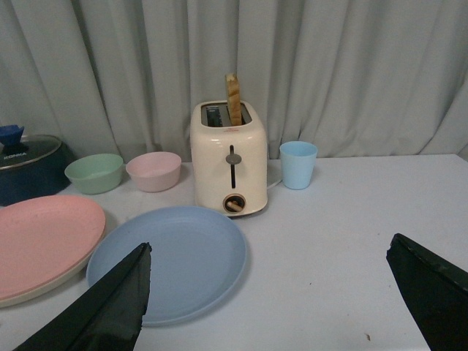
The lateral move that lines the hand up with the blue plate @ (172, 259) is 10.3 cm left.
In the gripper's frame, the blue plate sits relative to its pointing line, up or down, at 26.1 cm down.
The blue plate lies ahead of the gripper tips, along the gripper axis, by 24.8 cm.
